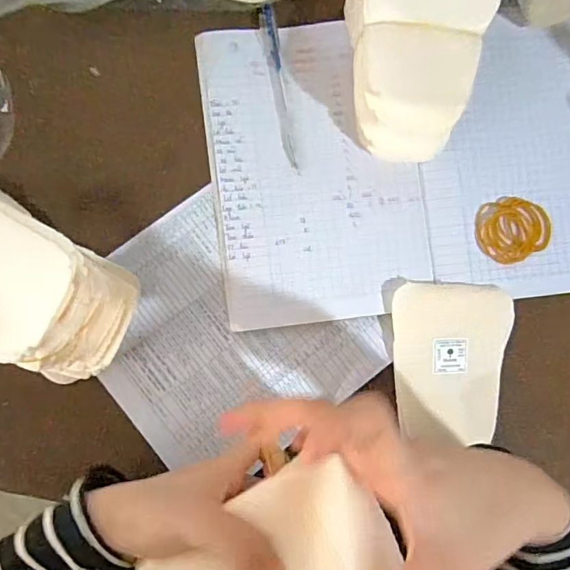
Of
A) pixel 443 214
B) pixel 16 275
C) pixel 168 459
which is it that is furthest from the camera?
pixel 443 214

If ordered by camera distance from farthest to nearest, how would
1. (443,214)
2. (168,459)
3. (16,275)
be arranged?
(443,214), (168,459), (16,275)

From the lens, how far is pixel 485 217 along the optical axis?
16.37 inches

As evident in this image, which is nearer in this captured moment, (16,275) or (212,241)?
(16,275)

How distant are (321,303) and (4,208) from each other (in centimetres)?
23.2

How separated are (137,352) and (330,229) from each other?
0.184 metres

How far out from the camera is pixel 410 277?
40.6 centimetres

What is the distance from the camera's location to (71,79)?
0.406 m

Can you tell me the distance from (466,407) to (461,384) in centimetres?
1.9

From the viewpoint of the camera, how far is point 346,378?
397 mm

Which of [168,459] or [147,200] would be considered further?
[147,200]

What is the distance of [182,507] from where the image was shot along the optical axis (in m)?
0.282

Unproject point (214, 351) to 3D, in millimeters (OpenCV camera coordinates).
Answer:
(-56, 55, 394)

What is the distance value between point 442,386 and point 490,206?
157 mm

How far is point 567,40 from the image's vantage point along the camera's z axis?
1.474 feet

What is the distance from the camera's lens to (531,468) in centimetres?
26.2

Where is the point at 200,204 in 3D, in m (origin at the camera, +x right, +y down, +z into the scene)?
(-0.069, -0.064, 0.410)

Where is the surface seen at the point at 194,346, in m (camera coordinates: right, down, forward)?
(-0.072, 0.051, 0.393)

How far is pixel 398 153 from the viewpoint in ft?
1.290

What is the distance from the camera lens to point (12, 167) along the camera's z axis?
39.0cm

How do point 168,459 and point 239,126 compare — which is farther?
point 239,126

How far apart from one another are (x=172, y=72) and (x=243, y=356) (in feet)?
0.804

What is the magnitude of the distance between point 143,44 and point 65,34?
0.057 meters
